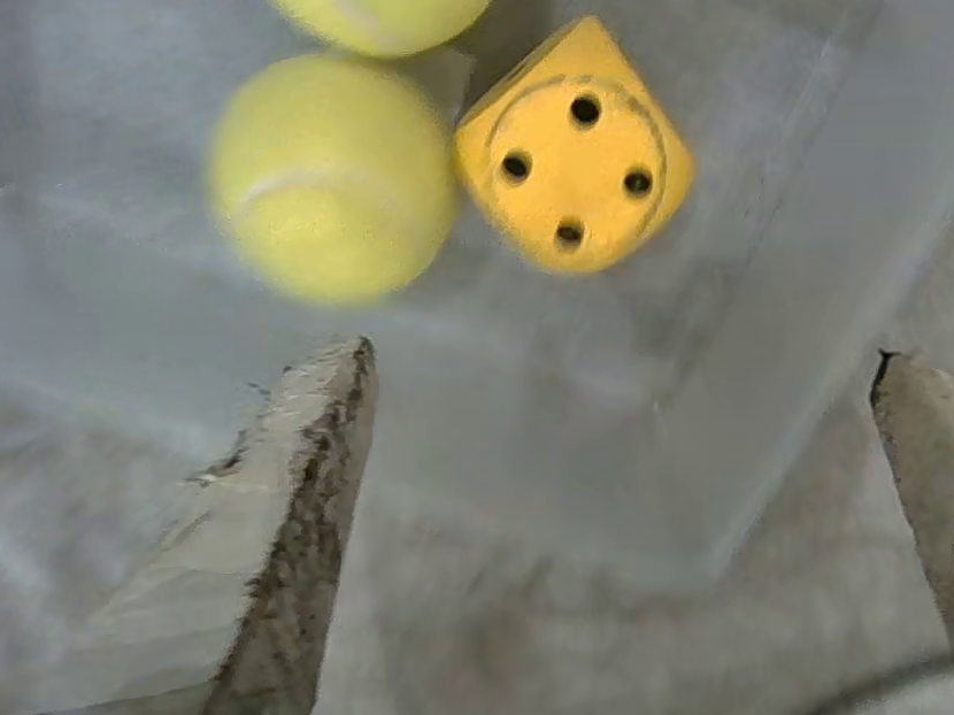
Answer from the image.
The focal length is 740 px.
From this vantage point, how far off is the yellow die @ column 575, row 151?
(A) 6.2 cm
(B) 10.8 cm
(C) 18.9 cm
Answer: C
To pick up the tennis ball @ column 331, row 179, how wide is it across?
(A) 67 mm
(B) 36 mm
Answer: A
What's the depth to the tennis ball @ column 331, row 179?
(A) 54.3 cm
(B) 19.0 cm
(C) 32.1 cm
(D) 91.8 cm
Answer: B
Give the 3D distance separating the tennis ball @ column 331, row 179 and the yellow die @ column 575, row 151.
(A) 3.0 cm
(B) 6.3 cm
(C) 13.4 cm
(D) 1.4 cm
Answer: B
